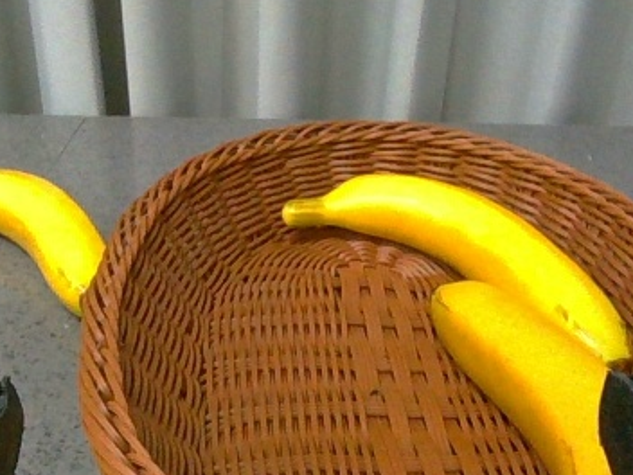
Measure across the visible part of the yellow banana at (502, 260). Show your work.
True size ≈ 16.1 cm
Endpoints: (335, 188), (615, 310)
Size in the image = sqrt((615 - 335)^2 + (310 - 188)^2) = 305 px
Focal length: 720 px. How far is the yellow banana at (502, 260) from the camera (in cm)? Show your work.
Depth = focal length * true size / size in the image = 720 * 16.1 / 305 = 38.0 cm
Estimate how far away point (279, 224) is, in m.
0.421
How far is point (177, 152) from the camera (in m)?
0.570
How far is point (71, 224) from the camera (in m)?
0.393
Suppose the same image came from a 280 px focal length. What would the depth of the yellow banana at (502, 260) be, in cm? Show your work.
Depth = focal length * true size / size in the image = 280 * 16.1 / 305 = 14.8 cm
